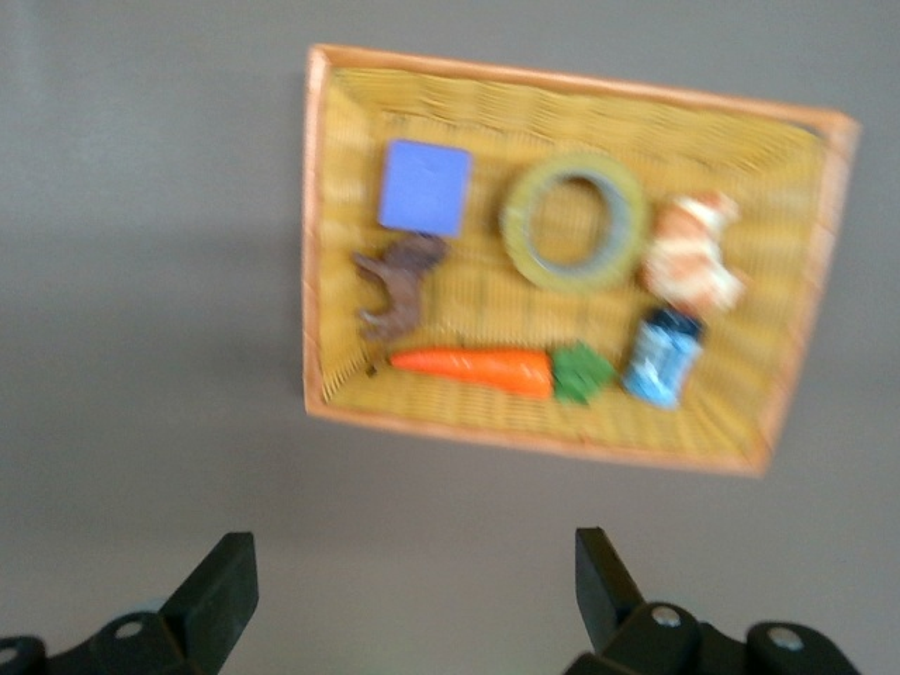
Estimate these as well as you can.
<question>From the hand camera, give the brown basket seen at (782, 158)'s vertical offset from the gripper centerline. Answer in a sentence.</question>
<answer>In the eye-in-hand camera, the up/down gap between the gripper's aim and the brown basket is 17.0 centimeters up.</answer>
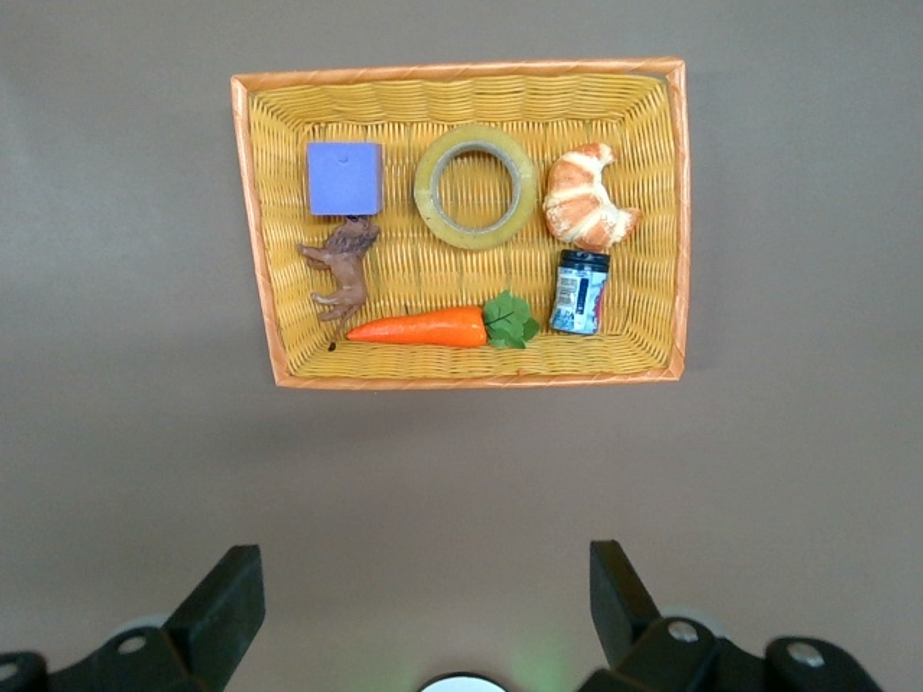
<question>From the hand camera, give the tape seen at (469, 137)'s vertical offset from the gripper centerline. Answer in a sentence.</question>
<answer>In the eye-in-hand camera, the up/down gap between the gripper's aim and the tape is 21.4 centimeters up.</answer>
